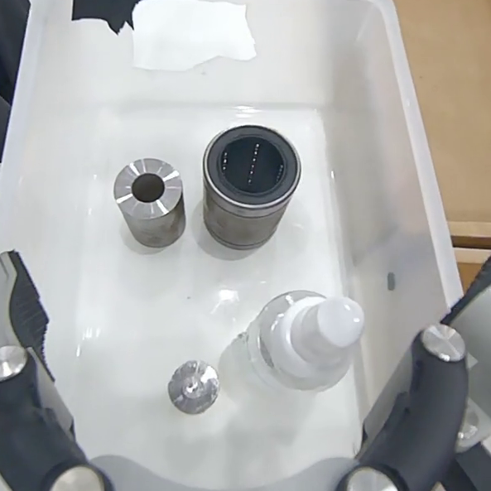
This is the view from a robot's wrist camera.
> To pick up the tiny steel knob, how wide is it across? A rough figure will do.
1 inch
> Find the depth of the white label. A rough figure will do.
10 inches
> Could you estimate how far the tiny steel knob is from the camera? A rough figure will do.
7 inches
